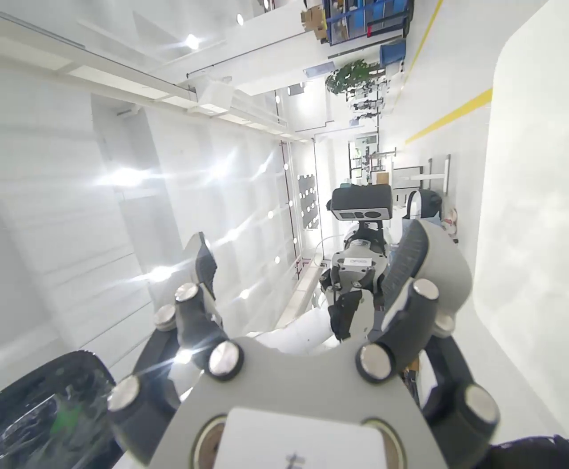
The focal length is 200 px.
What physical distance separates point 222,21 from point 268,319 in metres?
8.188

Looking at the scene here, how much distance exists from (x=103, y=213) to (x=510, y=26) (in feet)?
18.823

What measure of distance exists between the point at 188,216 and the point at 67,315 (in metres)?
2.416

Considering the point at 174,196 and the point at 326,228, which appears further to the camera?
the point at 326,228

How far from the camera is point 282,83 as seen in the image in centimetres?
496.9

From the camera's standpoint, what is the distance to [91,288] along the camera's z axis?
3445mm

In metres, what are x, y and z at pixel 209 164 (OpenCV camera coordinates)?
(-2.367, -1.412, 5.045)

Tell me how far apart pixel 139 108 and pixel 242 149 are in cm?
242.5

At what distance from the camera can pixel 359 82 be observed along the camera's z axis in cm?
490.4

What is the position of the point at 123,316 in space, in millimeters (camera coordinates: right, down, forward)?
(-3357, 1837, 3738)

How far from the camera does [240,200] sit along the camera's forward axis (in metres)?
5.743

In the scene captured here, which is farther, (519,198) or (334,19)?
(334,19)

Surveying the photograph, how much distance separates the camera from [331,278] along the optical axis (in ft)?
0.835

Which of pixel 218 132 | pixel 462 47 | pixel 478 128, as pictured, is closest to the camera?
pixel 478 128

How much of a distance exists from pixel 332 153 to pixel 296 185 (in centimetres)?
179.1

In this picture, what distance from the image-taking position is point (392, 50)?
4.082 m

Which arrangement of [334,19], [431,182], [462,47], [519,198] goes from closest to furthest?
[519,198]
[462,47]
[431,182]
[334,19]

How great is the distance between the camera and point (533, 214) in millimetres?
319

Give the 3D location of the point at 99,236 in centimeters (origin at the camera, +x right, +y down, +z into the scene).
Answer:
(-367.2, 30.7, 360.3)

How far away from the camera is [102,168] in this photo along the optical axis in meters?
3.718

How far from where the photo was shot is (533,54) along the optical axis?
313 mm

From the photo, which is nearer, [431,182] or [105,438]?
[105,438]

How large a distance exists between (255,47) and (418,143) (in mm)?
4146
